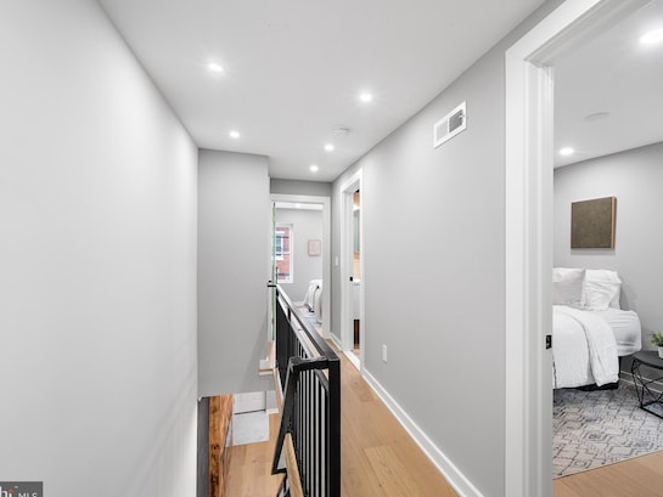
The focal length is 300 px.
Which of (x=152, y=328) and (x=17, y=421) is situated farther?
(x=152, y=328)

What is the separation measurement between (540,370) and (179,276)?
8.93 feet

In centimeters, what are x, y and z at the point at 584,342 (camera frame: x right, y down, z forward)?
(234, 87, 267)

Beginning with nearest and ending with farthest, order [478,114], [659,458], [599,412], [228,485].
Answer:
[478,114]
[659,458]
[599,412]
[228,485]

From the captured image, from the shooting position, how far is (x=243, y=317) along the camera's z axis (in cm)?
372

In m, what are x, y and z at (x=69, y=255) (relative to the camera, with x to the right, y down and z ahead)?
(-0.99, 0.03, 1.22)

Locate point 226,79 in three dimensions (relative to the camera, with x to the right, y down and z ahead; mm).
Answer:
(-674, -1106, 2043)

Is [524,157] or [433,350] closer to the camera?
[524,157]

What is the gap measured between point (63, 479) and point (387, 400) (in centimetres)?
230

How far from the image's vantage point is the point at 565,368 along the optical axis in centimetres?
256

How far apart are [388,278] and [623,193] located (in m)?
3.12

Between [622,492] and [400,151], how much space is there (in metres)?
2.74

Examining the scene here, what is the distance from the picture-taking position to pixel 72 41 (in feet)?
4.03

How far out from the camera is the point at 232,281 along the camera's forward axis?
3.69 m

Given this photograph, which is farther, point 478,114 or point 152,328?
point 152,328

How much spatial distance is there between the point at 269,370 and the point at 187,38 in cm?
349

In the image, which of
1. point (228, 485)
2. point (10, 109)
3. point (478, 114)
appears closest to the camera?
point (10, 109)

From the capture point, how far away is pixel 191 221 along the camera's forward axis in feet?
10.6

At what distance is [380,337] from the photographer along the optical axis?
3.07m

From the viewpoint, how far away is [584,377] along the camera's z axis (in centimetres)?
260

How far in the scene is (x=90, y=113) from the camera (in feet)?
4.44

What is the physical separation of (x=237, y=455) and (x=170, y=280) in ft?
9.96

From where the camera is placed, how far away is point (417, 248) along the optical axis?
2335 millimetres
